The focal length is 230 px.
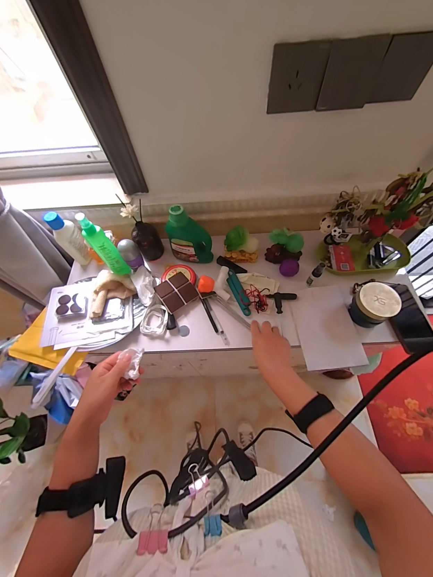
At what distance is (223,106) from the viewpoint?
516 millimetres

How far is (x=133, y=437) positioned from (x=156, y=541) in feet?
4.14

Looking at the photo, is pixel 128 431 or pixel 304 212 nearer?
pixel 304 212

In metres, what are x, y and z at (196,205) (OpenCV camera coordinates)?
(-0.050, -0.209, 0.576)

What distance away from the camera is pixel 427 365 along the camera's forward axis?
4.472 ft

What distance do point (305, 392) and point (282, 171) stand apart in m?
0.48

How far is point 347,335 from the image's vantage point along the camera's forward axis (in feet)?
1.67

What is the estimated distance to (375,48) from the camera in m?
0.34

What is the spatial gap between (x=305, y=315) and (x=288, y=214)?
26.7 cm

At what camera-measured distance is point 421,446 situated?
119.3cm

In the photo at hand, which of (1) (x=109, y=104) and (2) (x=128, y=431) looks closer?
(1) (x=109, y=104)

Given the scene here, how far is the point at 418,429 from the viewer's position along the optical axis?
1.22 metres

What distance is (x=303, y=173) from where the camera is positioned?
1.749 feet

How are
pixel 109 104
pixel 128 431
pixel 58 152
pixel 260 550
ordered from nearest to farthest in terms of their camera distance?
pixel 260 550 → pixel 109 104 → pixel 58 152 → pixel 128 431

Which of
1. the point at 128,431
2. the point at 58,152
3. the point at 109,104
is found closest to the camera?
the point at 109,104

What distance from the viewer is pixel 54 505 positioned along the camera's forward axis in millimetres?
301

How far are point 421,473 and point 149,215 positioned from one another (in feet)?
5.72

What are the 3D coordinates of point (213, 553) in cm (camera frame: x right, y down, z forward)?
(-0.3, 21.5, 18.5)

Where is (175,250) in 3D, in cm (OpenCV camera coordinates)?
(-11.2, -10.2, 61.6)

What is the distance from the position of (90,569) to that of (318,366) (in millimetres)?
448

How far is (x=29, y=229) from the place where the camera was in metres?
0.53

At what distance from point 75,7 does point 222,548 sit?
2.074 ft
